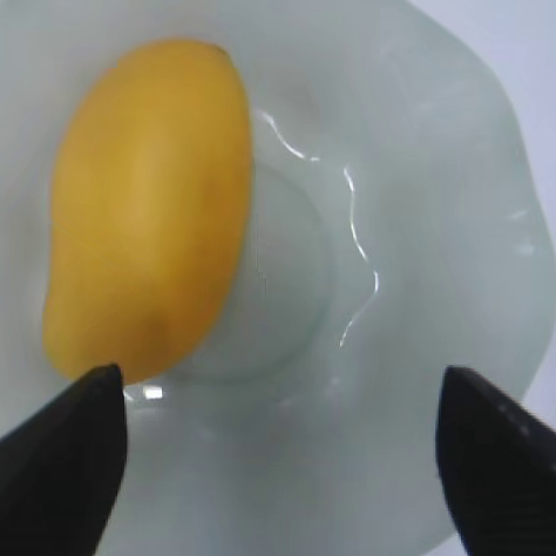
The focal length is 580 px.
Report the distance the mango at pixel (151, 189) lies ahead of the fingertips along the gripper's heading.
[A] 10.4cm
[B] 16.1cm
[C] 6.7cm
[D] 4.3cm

C

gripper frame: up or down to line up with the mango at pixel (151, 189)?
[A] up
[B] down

A

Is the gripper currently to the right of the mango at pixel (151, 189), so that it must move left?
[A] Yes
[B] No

A

